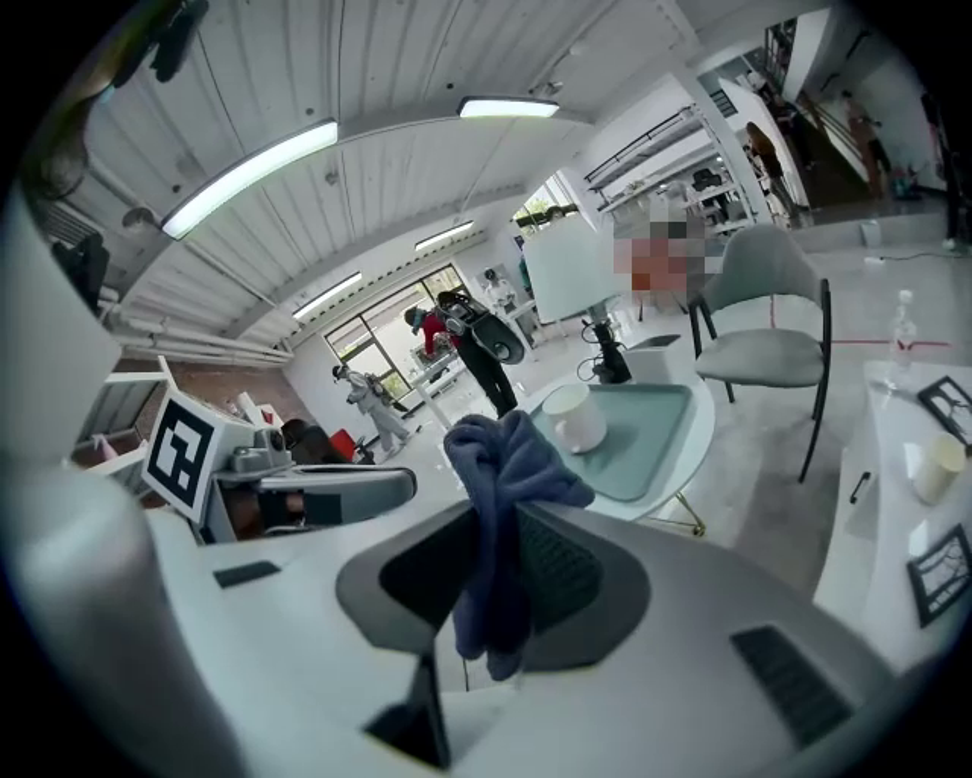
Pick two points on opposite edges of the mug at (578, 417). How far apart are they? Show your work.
True size: about 7.6 cm
Edges: (554, 430), (597, 407)
Size in pixels = sqrt((597 - 554)^2 + (430 - 407)^2) = 49 px
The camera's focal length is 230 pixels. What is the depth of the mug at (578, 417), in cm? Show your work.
Distance = focal length * true size / size in pixels = 230 * 7.6 / 49 = 35.7 cm
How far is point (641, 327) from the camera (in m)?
2.215
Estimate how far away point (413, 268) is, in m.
4.453
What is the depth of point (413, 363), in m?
2.287
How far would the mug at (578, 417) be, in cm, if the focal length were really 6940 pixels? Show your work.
Distance = focal length * true size / size in pixels = 6940 * 7.6 / 49 = 1076.4 cm
